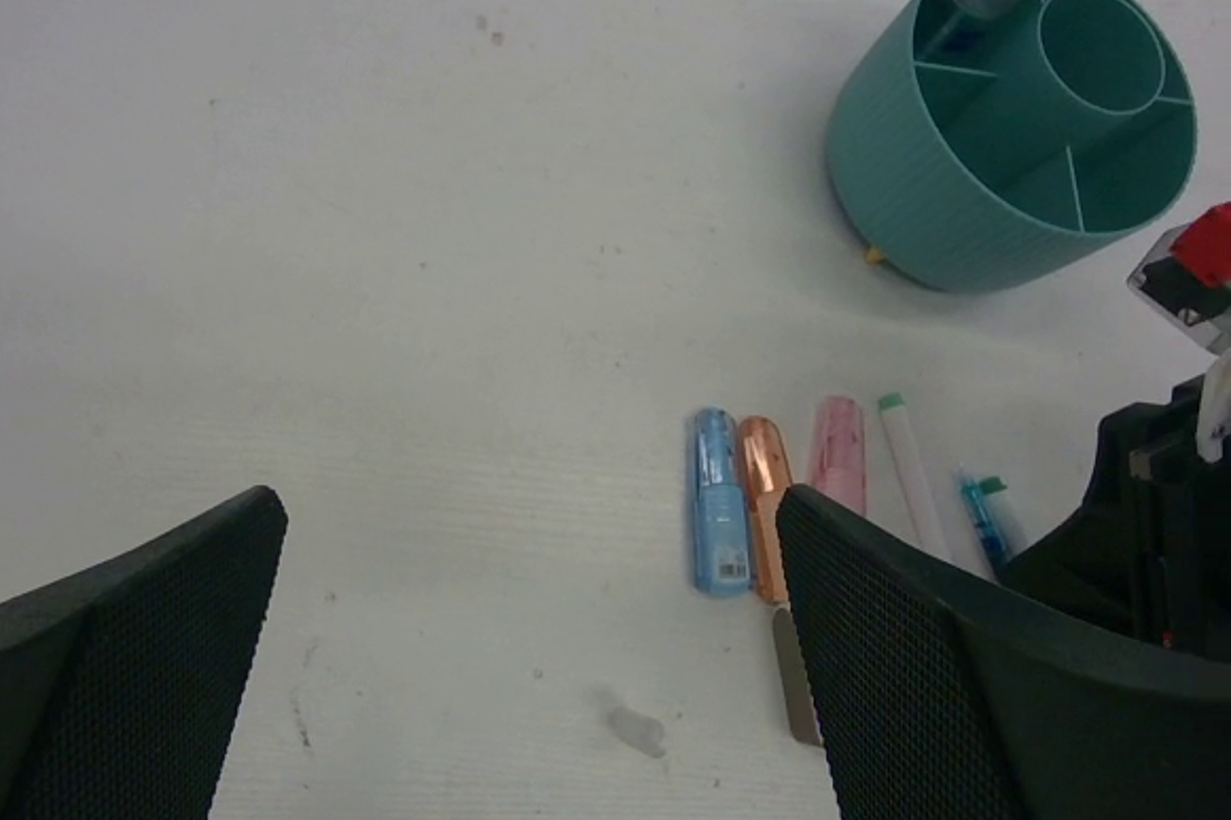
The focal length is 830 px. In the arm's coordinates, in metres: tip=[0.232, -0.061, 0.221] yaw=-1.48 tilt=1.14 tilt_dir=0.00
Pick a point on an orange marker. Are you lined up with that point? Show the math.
Orange marker: pixel (768, 477)
Where the gripper would land if lowered straight down: (447, 602)
Offset right in the picture ≈ 0.144 m
Offset up in the picture ≈ 0.056 m
Picture right, in the arm's axes = (cos(yaw), sin(yaw)) = (cos(-1.48), sin(-1.48)) = (0.091, -0.996)
Picture up, in the arm's axes = (-sin(yaw), cos(yaw)) = (0.996, 0.091)
Move = offset right * picture right + offset up * picture up = 0.144 * (0.091, -0.996) + 0.056 * (0.996, 0.091) = (0.069, -0.138) m
New position = tip + move = (0.232, -0.061) + (0.069, -0.138) = (0.301, -0.199) m
Distance to move = sqrt(0.069^2 + (-0.138)^2) = 0.154 m
Lined up (within 0.02 m)? 0.154 >= 0.02, so no
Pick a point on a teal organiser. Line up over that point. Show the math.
Teal organiser: pixel (1003, 159)
Where the gripper would land if lowered straight down: (447, 602)
Offset right in the picture ≈ 0.243 m
Offset up in the picture ≈ 0.197 m
Picture right, in the arm's axes = (cos(yaw), sin(yaw)) = (cos(-1.48), sin(-1.48)) = (0.091, -0.996)
Picture up, in the arm's axes = (-sin(yaw), cos(yaw)) = (0.996, 0.091)
Move = offset right * picture right + offset up * picture up = 0.243 * (0.091, -0.996) + 0.197 * (0.996, 0.091) = (0.218, -0.224) m
New position = tip + move = (0.232, -0.061) + (0.218, -0.224) = (0.450, -0.285) m
Distance to move = sqrt(0.218^2 + (-0.224)^2) = 0.313 m
Lined up before the move (within 0.02 m)? 0.313 >= 0.02, so no
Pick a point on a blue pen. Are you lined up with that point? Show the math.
Blue pen: pixel (719, 505)
Where the gripper would land if lowered straight down: (447, 602)
Offset right in the picture ≈ 0.118 m
Offset up in the picture ≈ 0.042 m
Picture right, in the arm's axes = (cos(yaw), sin(yaw)) = (cos(-1.48), sin(-1.48)) = (0.091, -0.996)
Picture up, in the arm's axes = (-sin(yaw), cos(yaw)) = (0.996, 0.091)
Move = offset right * picture right + offset up * picture up = 0.118 * (0.091, -0.996) + 0.042 * (0.996, 0.091) = (0.053, -0.114) m
New position = tip + move = (0.232, -0.061) + (0.053, -0.114) = (0.285, -0.175) m
Distance to move = sqrt(0.053^2 + (-0.114)^2) = 0.126 m
Lined up (within 0.02 m)? 0.126 >= 0.02, so no
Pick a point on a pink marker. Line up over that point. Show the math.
Pink marker: pixel (837, 435)
Where the gripper would land if lowered straight down: (447, 602)
Offset right in the picture ≈ 0.182 m
Offset up in the picture ≈ 0.079 m
Picture right, in the arm's axes = (cos(yaw), sin(yaw)) = (cos(-1.48), sin(-1.48)) = (0.091, -0.996)
Picture up, in the arm's axes = (-sin(yaw), cos(yaw)) = (0.996, 0.091)
Move = offset right * picture right + offset up * picture up = 0.182 * (0.091, -0.996) + 0.079 * (0.996, 0.091) = (0.095, -0.174) m
New position = tip + move = (0.232, -0.061) + (0.095, -0.174) = (0.327, -0.235) m
Distance to move = sqrt(0.095^2 + (-0.174)^2) = 0.198 m
Lined up before the move (within 0.02 m)? 0.198 >= 0.02, so no
